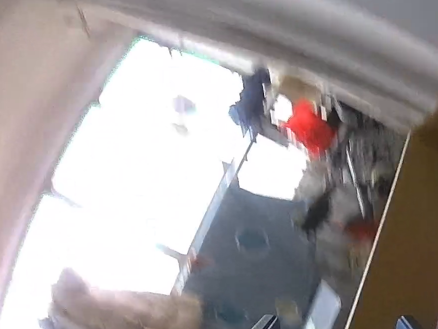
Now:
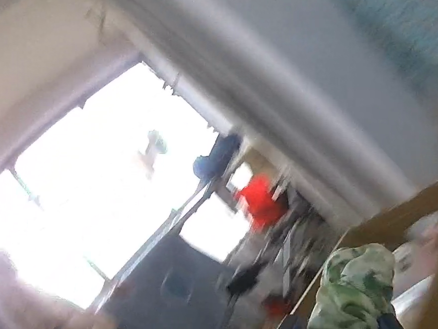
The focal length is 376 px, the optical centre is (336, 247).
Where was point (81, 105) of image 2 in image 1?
[96, 103]
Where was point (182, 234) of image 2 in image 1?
[242, 186]
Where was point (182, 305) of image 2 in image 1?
[263, 256]
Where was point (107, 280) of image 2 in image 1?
[182, 256]
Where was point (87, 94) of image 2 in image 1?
[98, 90]
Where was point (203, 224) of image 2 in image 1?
[260, 168]
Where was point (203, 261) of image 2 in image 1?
[272, 206]
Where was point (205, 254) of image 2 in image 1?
[272, 198]
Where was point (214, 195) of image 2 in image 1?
[259, 137]
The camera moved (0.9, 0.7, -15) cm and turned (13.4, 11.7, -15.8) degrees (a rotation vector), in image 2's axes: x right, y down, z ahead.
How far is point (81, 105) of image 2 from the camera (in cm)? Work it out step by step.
Match in image 1: (96, 103)
Lens distortion: too large to triangulate
Estimated depth: about 262.9 cm
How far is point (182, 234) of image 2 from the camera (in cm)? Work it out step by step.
Match in image 1: (242, 186)
Lens distortion: too large to triangulate
Estimated depth: about 278.1 cm
